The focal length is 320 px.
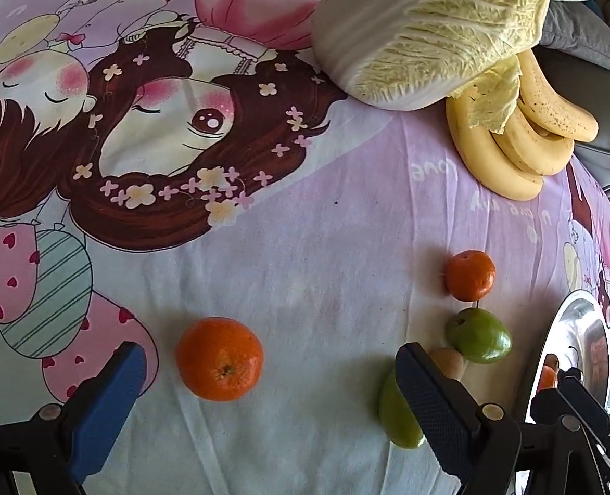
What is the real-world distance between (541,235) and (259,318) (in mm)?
290

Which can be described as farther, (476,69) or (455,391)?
(476,69)

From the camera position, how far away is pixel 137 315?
0.141 meters

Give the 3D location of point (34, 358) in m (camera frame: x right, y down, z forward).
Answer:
(-0.139, 0.058, 0.114)

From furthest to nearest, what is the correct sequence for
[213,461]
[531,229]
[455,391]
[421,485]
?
[531,229], [421,485], [213,461], [455,391]

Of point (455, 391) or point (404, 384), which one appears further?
point (404, 384)

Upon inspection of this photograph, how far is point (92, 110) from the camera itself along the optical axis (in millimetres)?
157

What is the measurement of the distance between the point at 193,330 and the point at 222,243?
0.053 m

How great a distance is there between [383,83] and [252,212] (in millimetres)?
121

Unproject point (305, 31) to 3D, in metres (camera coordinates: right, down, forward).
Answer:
(0.006, -0.190, 0.235)

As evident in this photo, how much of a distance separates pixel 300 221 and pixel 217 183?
52 millimetres

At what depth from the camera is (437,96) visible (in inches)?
7.30

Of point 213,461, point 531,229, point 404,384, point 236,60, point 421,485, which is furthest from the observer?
point 531,229

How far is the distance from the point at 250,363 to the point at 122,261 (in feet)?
0.277

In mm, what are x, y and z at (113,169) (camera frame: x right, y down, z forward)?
(-108, -46, 155)

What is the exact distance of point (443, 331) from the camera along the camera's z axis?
0.642 ft

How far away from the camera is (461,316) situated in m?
0.191

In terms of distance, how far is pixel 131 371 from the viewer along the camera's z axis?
0.091 m

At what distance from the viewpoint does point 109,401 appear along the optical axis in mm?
71

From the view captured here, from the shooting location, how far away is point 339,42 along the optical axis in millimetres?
171

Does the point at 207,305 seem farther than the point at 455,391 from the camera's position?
Yes

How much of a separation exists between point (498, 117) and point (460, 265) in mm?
100

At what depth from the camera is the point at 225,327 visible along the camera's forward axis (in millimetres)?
131
